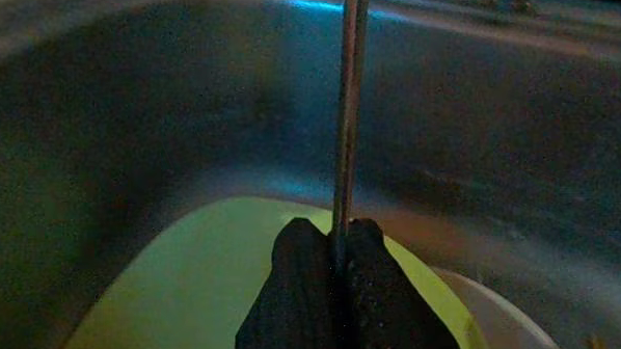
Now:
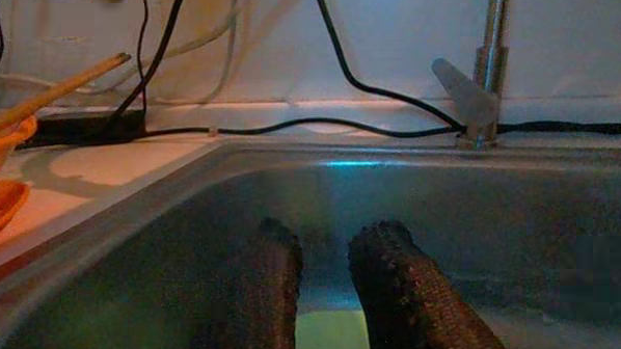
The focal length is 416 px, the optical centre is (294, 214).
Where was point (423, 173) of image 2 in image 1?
[420, 37]
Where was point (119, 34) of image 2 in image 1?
out of view
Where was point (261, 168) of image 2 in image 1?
out of view
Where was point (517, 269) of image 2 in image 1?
[502, 176]
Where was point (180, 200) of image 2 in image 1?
[61, 29]
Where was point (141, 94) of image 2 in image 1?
out of view
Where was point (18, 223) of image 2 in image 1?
out of view
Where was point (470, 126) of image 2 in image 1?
out of view
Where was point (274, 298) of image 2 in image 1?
on the gripper
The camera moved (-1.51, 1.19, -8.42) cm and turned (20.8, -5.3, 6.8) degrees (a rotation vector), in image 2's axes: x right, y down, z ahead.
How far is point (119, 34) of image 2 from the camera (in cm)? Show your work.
Same point in image 1: out of view, so can't triangulate
Estimated depth ≈ 50.0 cm
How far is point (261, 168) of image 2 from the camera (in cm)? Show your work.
Same point in image 1: out of view, so can't triangulate
Estimated depth ≈ 39.0 cm
